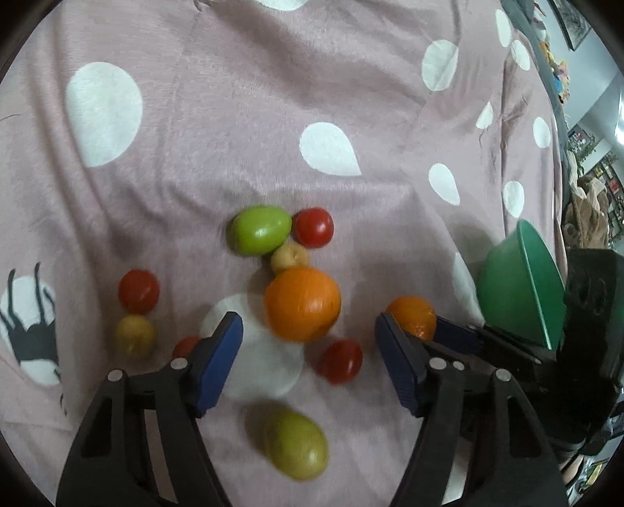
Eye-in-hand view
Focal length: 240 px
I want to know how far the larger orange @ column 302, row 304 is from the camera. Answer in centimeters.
Maybe 12.1 centimeters.

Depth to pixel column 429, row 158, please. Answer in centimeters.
I'd say 29.2 centimeters.

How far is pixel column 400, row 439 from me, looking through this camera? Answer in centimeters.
Roughly 12.6 centimeters from the viewpoint.

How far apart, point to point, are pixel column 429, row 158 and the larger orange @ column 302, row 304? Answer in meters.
Somewhere around 0.291 meters.

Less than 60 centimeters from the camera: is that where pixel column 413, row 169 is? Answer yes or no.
Yes.

